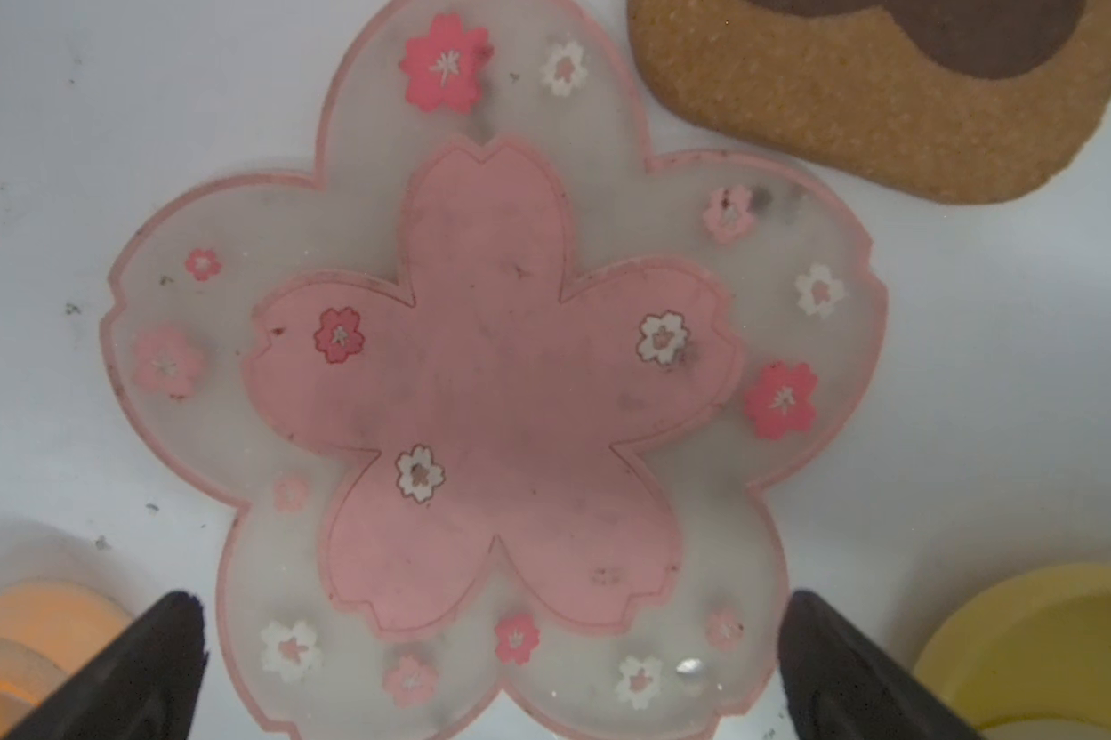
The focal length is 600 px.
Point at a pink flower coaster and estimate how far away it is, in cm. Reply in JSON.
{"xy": [487, 371], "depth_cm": 12.4}
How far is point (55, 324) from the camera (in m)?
0.13
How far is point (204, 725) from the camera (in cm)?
13.5
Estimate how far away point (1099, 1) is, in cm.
10.9
